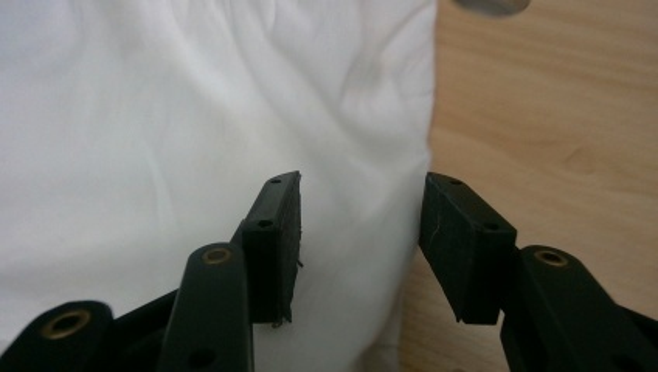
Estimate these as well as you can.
How far back from the lens is the spot at pixel (534,42)?
(1) 11.6 cm
(2) 7.3 cm
(3) 18.3 cm
(4) 28.8 cm
3
What's the z-distance of the spot at pixel (528,199) from the camera?
(1) 6.5 cm
(2) 13.8 cm
2
what is distance of the spot at pixel (235,120) to the camera
(1) 14.7 cm
(2) 6.6 cm
(3) 9.9 cm
1
How far back from the spot at pixel (193,192) is the spot at pixel (48,59) along the optical axis?
(1) 2.7 cm
(2) 1.4 cm
(3) 9.3 cm
(4) 5.0 cm
4
Please tell me the depth of the spot at pixel (126,118) as seen from the camera.
(1) 25.5 cm
(2) 42.7 cm
(3) 15.2 cm
3
Please report the distance between the lens and the spot at pixel (114,148).
(1) 14.0 cm
(2) 29.4 cm
1
Measure the straight-line distance from the spot at pixel (126,118) to the spot at pixel (528,199).
(1) 69.7 cm
(2) 35.2 cm
(3) 17.8 cm
3
